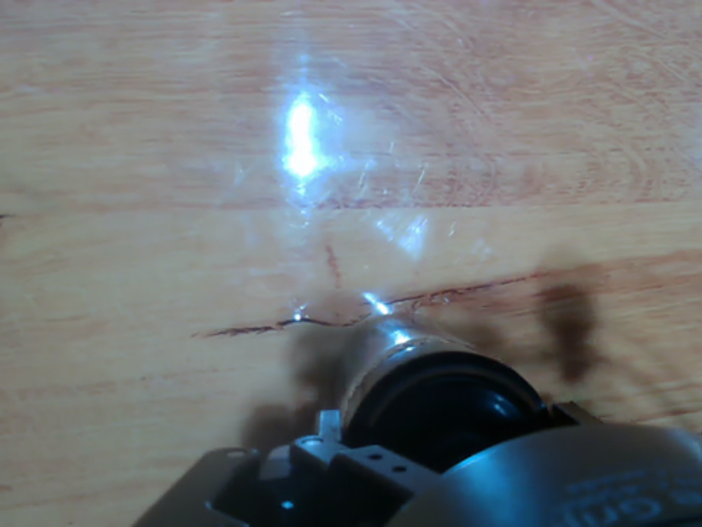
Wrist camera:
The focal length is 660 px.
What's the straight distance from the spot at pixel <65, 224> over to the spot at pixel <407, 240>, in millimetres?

160 millimetres.

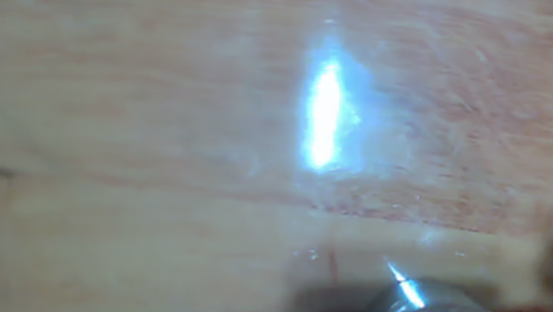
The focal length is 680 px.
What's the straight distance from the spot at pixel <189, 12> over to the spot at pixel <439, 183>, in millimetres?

142 millimetres.

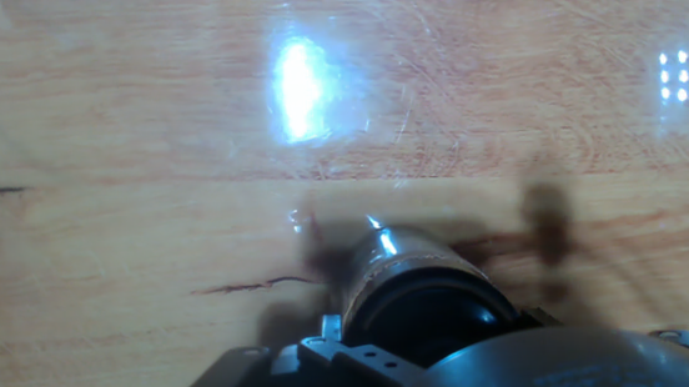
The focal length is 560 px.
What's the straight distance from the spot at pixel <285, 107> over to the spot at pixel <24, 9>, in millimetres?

142 millimetres.

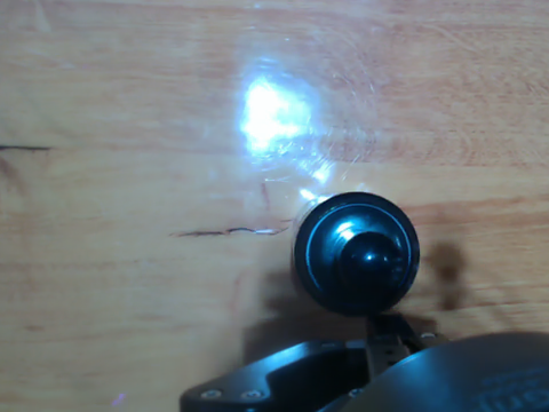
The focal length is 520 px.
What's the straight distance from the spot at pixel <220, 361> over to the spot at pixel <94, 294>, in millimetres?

102 millimetres.

